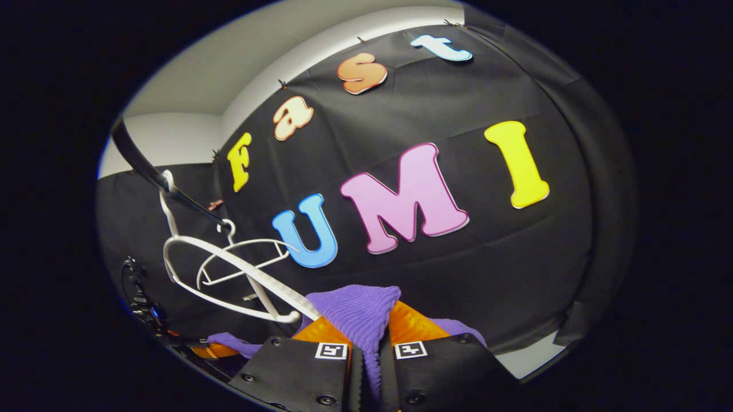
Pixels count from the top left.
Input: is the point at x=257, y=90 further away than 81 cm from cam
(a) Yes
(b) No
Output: (a) Yes
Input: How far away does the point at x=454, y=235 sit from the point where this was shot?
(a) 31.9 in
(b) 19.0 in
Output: (b) 19.0 in
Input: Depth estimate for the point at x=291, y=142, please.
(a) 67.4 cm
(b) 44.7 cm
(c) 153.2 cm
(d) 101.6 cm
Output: (a) 67.4 cm
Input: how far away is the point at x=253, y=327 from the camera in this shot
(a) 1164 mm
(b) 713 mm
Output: (b) 713 mm
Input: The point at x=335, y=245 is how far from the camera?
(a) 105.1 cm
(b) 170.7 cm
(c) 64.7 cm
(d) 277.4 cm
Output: (c) 64.7 cm
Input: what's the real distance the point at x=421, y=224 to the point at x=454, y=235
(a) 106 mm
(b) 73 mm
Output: (a) 106 mm
